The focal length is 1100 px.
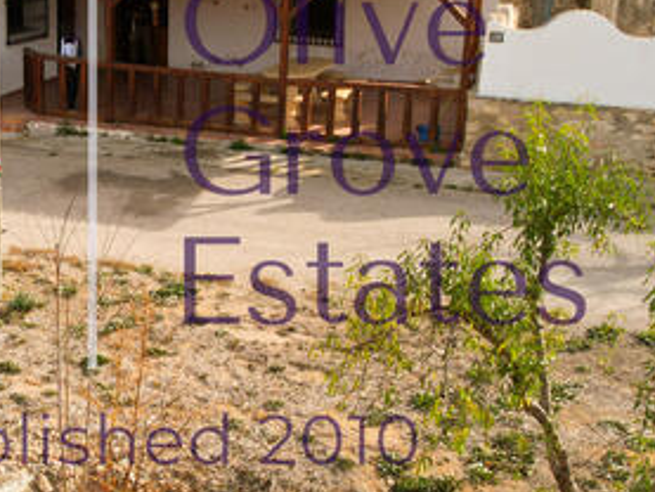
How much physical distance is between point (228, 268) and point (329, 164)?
3.53m

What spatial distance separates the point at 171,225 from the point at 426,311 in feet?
19.8

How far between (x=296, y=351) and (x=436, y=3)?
873 centimetres

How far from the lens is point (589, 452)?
7.70 meters

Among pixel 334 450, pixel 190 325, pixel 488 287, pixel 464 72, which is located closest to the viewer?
pixel 488 287

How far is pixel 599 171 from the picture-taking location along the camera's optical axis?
574 centimetres

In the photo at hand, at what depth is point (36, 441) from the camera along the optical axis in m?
7.09

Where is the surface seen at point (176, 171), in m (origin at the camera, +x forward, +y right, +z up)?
(13.27, -1.84, 0.91)

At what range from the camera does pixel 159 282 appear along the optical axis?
32.4 feet

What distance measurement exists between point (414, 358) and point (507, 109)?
5.24 metres

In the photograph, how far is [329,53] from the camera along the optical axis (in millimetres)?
16702

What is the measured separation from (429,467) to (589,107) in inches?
102

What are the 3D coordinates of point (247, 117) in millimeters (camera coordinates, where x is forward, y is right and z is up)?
(14278, -1053, 1675)

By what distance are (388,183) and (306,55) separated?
411cm

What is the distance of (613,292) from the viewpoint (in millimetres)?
10458

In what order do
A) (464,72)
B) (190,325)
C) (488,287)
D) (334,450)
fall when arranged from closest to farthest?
(488,287), (334,450), (190,325), (464,72)

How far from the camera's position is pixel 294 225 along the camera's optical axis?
11.7m

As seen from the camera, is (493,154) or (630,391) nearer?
(630,391)

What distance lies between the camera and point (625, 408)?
27.3 ft

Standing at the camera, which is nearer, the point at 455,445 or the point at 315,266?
the point at 455,445

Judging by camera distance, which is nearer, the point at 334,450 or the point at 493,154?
the point at 334,450

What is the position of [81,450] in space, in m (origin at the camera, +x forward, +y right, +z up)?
(6.99, -1.58, -1.33)

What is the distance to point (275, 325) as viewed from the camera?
925 cm
